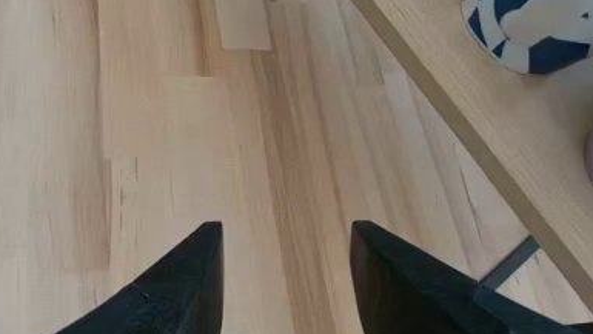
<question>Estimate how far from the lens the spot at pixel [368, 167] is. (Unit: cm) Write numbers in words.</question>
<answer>thirty-nine centimetres</answer>
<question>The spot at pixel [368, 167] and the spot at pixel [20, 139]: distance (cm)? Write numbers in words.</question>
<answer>twenty-five centimetres</answer>
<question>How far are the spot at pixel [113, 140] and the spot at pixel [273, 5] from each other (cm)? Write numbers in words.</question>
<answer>nineteen centimetres</answer>
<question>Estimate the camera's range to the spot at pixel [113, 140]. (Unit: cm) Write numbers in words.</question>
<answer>thirty-two centimetres</answer>
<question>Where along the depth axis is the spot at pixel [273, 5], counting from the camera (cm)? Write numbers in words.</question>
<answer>forty-two centimetres</answer>
